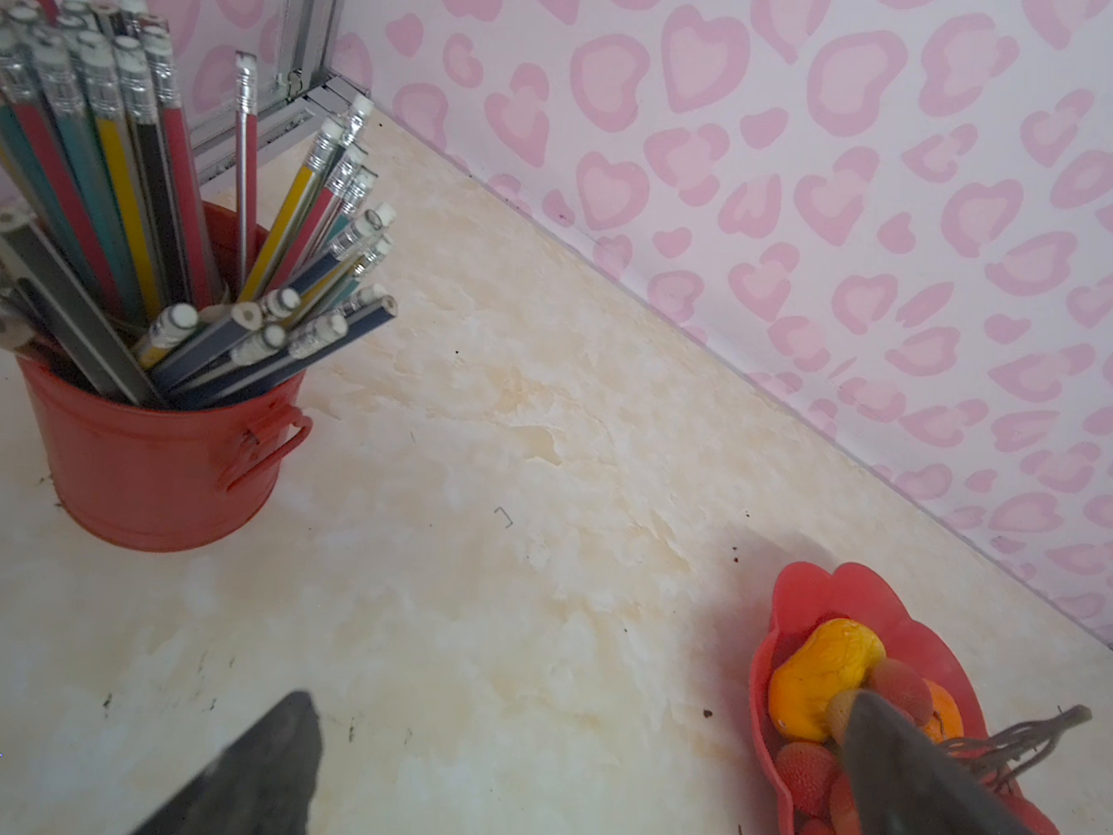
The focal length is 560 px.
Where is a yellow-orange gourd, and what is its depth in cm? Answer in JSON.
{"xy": [827, 667], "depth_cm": 37.5}
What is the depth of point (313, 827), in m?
0.233
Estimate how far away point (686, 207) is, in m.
0.536
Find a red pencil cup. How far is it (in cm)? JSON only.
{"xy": [162, 476], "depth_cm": 20.7}
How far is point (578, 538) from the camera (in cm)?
37.9
